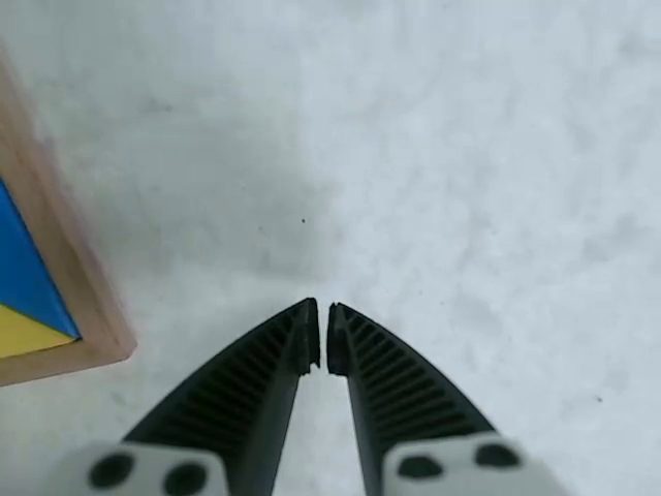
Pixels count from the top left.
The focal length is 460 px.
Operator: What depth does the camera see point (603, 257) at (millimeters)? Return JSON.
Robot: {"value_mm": 129}
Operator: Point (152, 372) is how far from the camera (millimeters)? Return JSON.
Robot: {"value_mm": 146}
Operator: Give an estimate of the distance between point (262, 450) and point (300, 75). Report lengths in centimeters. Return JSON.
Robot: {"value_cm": 8}
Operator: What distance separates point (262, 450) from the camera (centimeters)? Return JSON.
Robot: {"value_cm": 9}
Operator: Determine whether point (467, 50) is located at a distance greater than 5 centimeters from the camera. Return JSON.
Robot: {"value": true}
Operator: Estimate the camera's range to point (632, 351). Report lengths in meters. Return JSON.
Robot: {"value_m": 0.14}
